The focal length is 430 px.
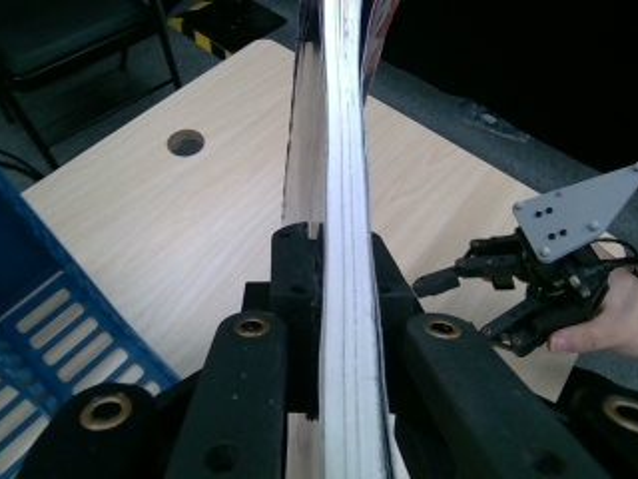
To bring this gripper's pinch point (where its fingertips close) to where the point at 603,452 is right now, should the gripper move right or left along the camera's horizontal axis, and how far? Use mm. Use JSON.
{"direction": "right", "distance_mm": 34}

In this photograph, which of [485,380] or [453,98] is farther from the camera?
[453,98]

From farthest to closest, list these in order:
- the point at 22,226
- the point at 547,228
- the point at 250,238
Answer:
the point at 250,238 → the point at 22,226 → the point at 547,228

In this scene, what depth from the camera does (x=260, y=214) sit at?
1.704ft

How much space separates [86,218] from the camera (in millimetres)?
489

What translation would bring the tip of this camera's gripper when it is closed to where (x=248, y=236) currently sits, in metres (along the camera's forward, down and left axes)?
(0.388, -0.011, 0.084)

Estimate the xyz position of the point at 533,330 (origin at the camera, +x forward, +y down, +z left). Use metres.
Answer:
(0.331, 0.067, -0.158)

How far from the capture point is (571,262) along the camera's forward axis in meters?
0.31

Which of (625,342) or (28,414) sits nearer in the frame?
(625,342)

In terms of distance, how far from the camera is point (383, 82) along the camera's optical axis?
61.80 inches

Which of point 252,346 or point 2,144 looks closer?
point 252,346

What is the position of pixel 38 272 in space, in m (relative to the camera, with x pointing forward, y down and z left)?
(0.433, 0.035, 0.295)

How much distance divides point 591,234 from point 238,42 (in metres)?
1.61

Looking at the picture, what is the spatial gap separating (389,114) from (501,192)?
187 mm

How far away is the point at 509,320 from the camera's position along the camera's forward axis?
13.43 inches

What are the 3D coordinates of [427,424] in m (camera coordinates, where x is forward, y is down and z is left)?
(0.070, 0.029, -0.017)

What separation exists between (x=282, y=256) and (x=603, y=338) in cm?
32.6

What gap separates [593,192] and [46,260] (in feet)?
1.60

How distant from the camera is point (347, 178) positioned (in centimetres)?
8.5

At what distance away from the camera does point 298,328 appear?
0.08 metres

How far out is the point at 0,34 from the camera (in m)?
0.96

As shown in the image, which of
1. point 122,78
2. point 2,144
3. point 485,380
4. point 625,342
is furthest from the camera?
point 122,78

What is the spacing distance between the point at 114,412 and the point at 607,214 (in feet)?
1.05

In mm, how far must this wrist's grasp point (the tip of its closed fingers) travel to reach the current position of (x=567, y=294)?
281

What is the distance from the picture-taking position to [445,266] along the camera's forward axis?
0.51 metres

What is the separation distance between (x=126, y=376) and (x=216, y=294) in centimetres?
11.8

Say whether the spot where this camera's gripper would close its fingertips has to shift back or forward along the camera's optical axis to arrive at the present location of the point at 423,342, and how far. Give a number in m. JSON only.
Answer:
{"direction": "back", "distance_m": 0.043}
